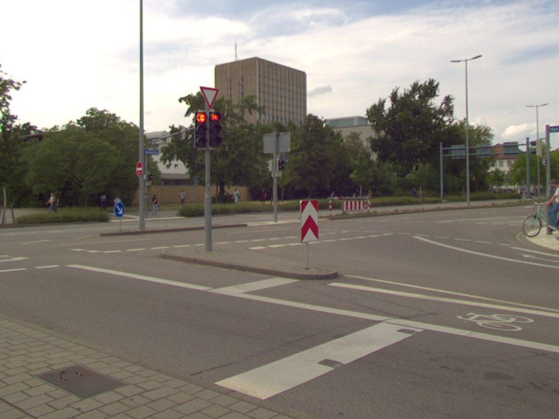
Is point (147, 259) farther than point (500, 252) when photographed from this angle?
No

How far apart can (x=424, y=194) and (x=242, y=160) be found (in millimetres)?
39525

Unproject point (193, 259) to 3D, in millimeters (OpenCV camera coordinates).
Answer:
(-1821, 1023, 11091)

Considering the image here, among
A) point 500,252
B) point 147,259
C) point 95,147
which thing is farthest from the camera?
point 95,147

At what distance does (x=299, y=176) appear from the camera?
222 feet

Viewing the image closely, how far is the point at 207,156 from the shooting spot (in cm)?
5079

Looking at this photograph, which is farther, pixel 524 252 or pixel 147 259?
pixel 524 252

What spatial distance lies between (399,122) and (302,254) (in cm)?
7042

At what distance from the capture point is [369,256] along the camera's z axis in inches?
511

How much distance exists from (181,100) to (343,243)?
43.3m

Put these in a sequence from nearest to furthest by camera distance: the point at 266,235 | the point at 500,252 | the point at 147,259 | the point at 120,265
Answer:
the point at 120,265 → the point at 147,259 → the point at 500,252 → the point at 266,235

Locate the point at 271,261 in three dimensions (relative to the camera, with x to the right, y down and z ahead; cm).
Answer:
(-18, 102, 1094)

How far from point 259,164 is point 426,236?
114 ft

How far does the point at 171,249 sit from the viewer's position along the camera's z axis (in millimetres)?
14060

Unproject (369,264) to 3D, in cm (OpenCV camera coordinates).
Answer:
(195, 115, 1154)

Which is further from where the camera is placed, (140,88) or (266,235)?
(140,88)

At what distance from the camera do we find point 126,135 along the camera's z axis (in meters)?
39.6

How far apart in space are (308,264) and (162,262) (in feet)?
10.4

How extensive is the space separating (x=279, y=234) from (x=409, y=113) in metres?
64.8

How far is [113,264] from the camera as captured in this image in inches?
433

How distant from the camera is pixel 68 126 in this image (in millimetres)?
40278

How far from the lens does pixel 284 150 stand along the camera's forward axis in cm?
2669

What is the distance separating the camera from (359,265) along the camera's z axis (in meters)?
11.4
